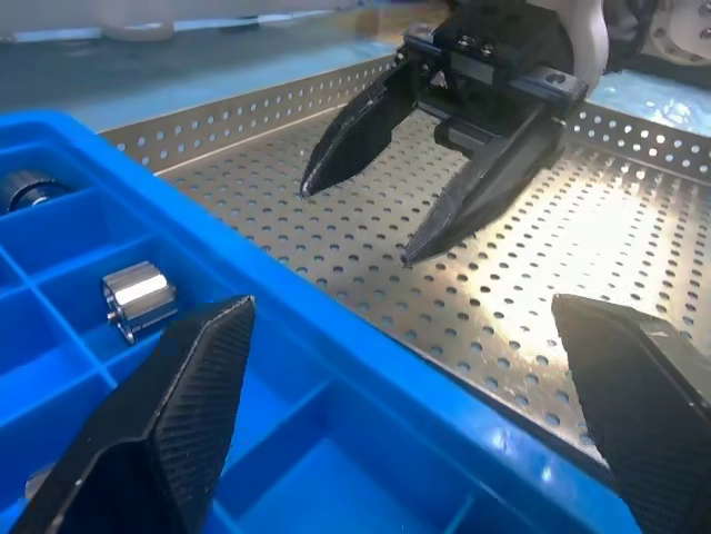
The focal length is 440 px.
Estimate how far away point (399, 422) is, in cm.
13.2
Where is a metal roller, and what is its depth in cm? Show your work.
Pixel: (139, 295)
Endpoints: (108, 317), (165, 277)
Apparent size = √((165 − 108)² + (317 − 277)²) = 70 px
True size ≈ 3.1 cm
Distance = focal length × true size ÷ apparent size = 440 × 3.1 ÷ 70 = 19.5 cm
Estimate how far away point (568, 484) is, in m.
0.111
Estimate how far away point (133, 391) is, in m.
0.065
